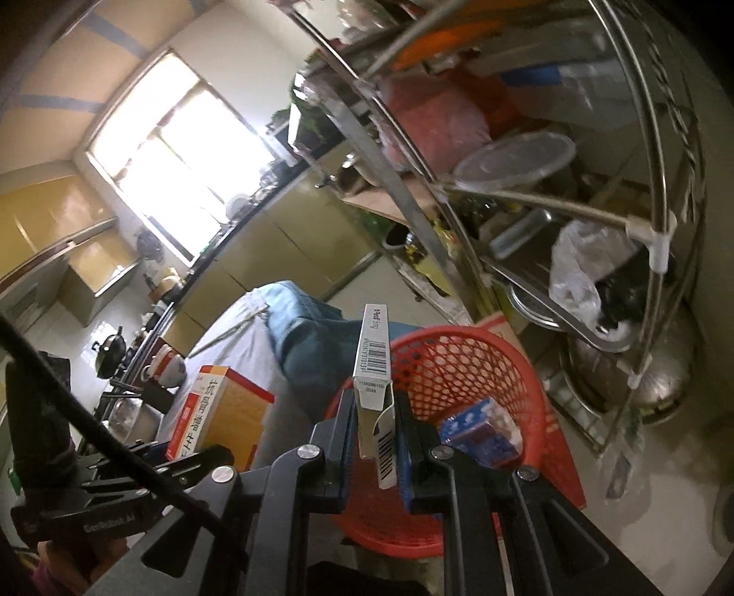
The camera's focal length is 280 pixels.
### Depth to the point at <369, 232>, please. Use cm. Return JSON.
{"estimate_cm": 165.1}

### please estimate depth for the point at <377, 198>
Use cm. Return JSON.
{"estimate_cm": 66.5}

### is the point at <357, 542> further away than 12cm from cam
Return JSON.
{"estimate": true}

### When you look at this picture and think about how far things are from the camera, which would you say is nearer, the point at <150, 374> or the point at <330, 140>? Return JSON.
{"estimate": "point at <150, 374>"}

